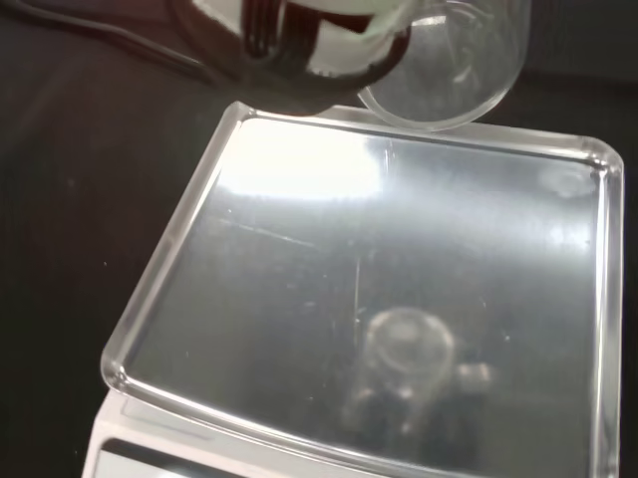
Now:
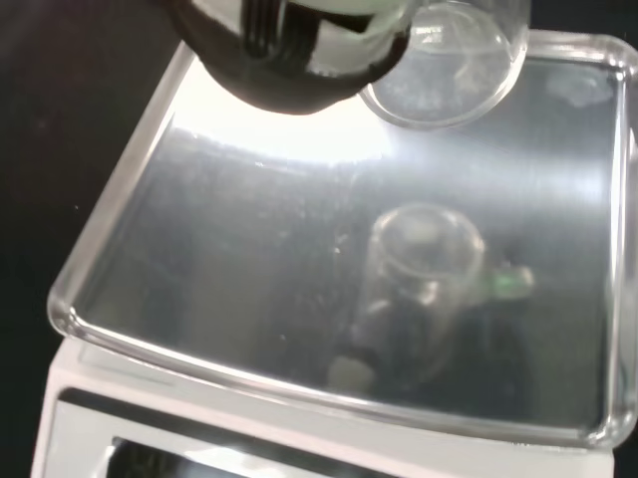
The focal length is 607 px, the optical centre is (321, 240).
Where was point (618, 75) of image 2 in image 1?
[601, 172]
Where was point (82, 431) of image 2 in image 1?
out of view
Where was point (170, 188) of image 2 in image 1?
[208, 258]
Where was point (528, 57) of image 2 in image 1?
[523, 152]
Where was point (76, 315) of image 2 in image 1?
[125, 373]
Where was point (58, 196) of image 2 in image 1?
[89, 254]
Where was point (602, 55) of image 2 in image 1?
[587, 153]
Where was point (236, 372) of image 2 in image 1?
[269, 429]
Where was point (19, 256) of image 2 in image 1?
[52, 309]
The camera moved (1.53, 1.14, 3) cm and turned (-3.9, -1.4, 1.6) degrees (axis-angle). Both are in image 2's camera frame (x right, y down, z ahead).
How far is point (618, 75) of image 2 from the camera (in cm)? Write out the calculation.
In image 1: (601, 172)
Lens distortion: small
Without the rotation = (601, 172) rotated by (3.9, 1.4, -1.6) degrees = (620, 121)
Parallax in y = 121 - 75 = 46 px
Pixels from centre = 121 - 240 = -119 px
Depth = (focal length × move down - pixels from centre × move ahead) / parallax = (607 × 1.14 - (-119) × 3) / 46 = (691.98 - (-357)) / 46 = 1048.98 / 46 = 22.8 cm
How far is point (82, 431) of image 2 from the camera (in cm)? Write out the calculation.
In image 1: out of view, so can't triangulate
Depth by eye ≈ 21.7 cm
